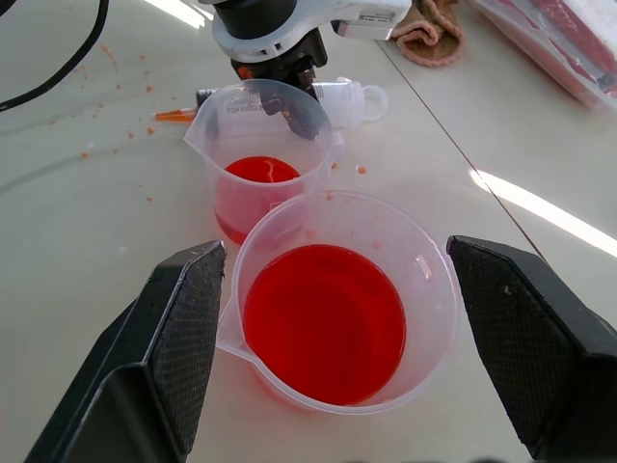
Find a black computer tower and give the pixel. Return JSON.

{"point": null}

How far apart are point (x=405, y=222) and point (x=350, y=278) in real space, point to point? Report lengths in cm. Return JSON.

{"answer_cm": 4.9}

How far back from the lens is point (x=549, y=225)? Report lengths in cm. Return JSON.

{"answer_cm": 32.3}

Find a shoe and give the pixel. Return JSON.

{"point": null}

